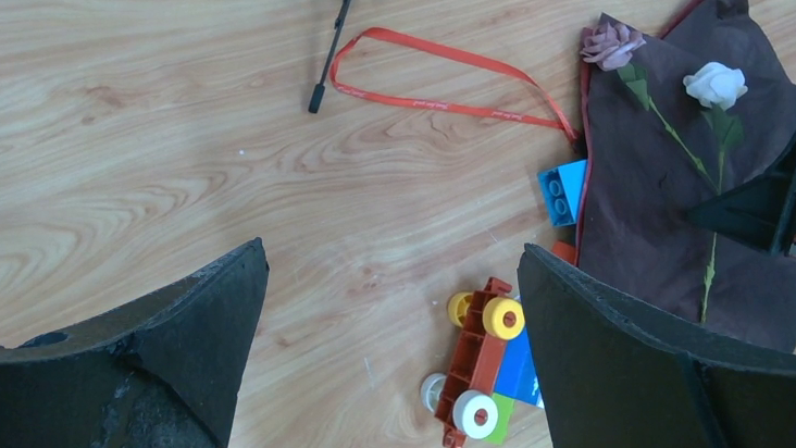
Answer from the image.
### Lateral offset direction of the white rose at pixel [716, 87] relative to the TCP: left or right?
Right.

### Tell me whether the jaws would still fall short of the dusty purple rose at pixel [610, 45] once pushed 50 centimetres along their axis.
Nope.

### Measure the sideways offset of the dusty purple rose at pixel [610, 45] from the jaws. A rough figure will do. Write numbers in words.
Nineteen centimetres right.

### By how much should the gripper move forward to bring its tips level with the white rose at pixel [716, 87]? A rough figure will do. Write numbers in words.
Twenty-seven centimetres.

